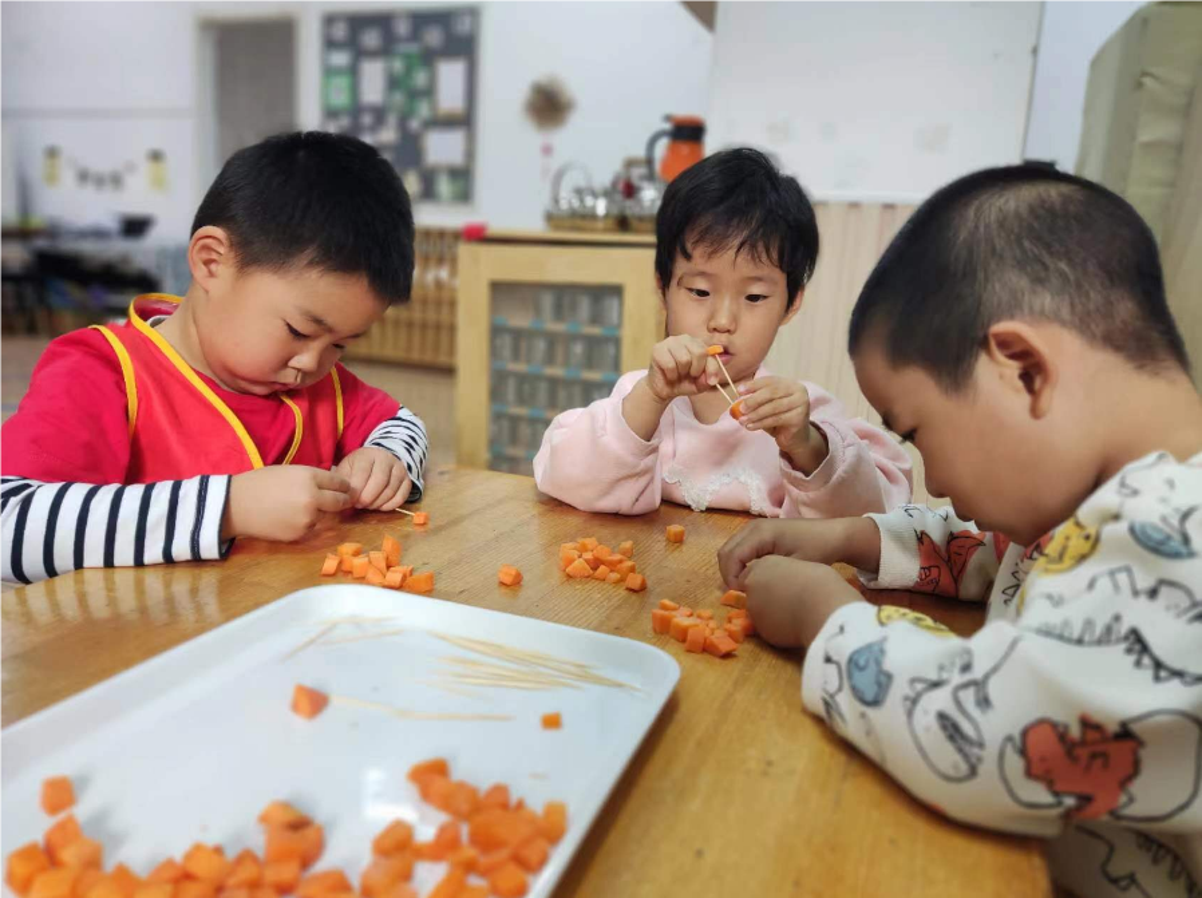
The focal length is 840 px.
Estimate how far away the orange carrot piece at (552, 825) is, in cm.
47.2
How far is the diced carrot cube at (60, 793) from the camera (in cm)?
49.0
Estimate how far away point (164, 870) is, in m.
0.441
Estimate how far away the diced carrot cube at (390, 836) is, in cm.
46.7
